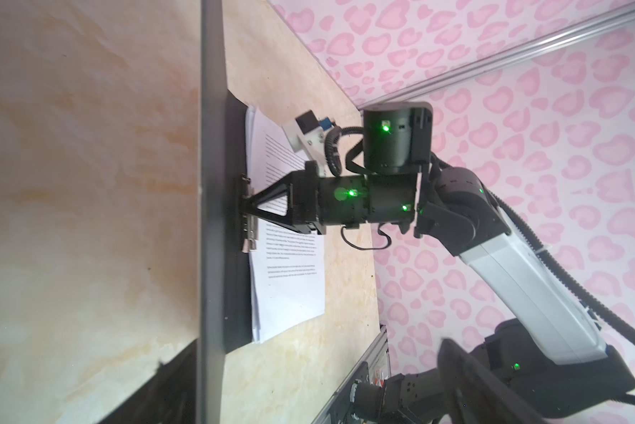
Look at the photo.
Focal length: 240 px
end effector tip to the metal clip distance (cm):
24.0
